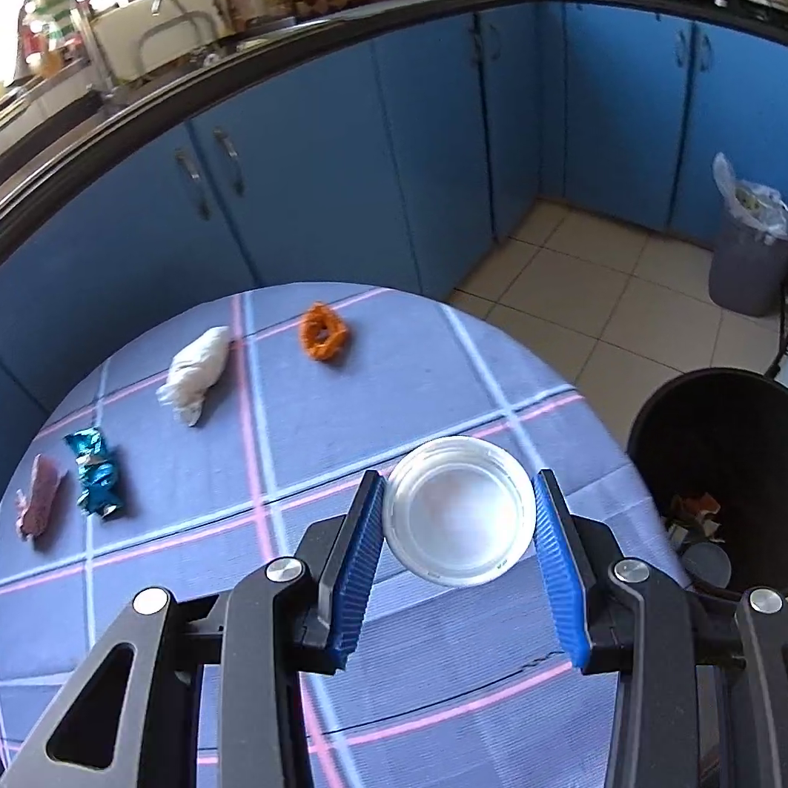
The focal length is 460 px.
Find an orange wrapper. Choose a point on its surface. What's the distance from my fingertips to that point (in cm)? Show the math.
Where the fingertips would meet: pixel (456, 497), depth ≈ 13.1 cm
Orange wrapper: pixel (321, 342), depth ≈ 34.0 cm
Forward = object depth − fingertip depth = 34.0 − 13.1 = 20.9 cm
Right of the fingertips ≈ -10.4 cm
Down from the fingertips ≈ -6.2 cm
Straight-line distance = √(forward² + right² + down²) = √(20.9² + (-10.4)² + (-6.2)²) = 24.2 cm
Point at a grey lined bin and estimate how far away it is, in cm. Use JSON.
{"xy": [752, 254], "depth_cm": 95.9}
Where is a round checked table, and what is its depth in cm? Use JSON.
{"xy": [422, 668], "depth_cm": 19.7}
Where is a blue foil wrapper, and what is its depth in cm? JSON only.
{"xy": [98, 472], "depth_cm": 26.1}
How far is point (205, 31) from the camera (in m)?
0.678
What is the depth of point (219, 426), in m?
0.304
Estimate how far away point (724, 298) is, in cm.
112.5
